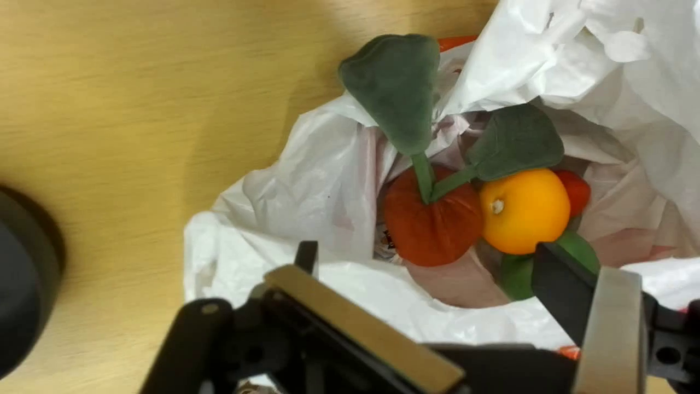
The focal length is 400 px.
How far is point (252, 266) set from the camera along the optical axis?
25.0cm

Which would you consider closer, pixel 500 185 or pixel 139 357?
pixel 500 185

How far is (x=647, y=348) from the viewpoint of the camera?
8.6cm

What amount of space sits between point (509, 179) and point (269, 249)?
0.660 ft

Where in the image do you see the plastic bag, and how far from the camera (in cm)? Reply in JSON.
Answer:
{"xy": [322, 192], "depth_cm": 35.6}

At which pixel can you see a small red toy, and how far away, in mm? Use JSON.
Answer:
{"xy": [575, 192], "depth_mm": 347}

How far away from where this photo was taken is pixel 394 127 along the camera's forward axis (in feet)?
0.94

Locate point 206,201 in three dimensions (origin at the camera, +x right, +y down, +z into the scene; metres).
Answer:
(-0.124, 0.002, 0.345)

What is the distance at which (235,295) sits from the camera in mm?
258

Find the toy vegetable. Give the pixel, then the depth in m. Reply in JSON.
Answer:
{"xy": [432, 219], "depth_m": 0.311}

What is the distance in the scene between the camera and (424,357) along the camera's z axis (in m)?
0.08

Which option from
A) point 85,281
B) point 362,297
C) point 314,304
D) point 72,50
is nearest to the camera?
point 314,304

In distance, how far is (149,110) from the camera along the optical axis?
1.040 feet

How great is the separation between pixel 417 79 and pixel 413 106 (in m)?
0.02

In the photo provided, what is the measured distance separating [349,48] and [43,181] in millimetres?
267

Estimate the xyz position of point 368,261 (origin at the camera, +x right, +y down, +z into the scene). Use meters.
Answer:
(0.011, 0.040, 0.255)

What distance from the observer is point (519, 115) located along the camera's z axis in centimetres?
32.0

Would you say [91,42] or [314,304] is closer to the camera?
[314,304]

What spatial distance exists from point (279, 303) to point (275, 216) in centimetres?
25.3

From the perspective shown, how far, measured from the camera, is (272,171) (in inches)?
13.39
